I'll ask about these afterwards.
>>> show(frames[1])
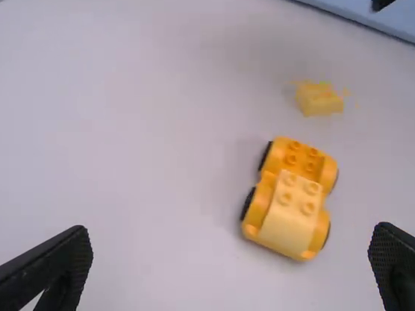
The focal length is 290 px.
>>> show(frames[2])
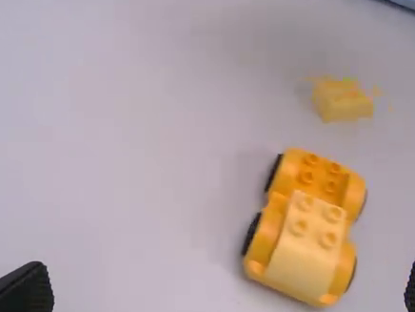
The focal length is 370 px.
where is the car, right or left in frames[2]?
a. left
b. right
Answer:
b
